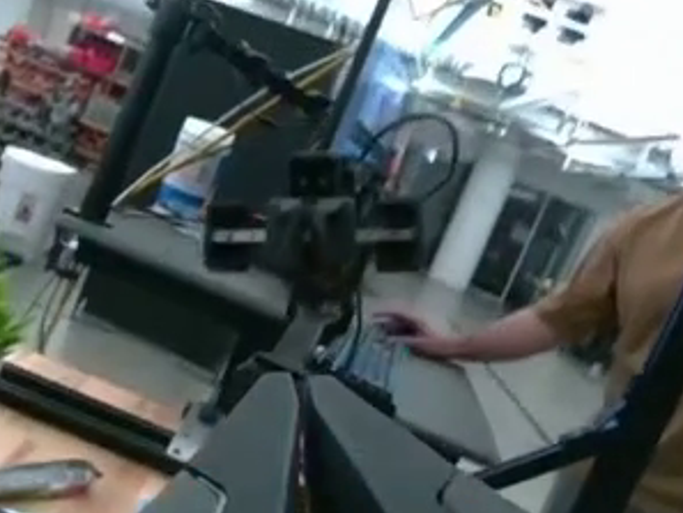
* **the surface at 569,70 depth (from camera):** 448.6 centimetres
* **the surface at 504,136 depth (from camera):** 426.0 centimetres
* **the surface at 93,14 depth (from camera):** 419.9 centimetres
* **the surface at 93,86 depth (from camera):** 377.8 centimetres
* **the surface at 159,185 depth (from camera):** 160.4 centimetres
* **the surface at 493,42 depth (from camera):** 448.8 centimetres
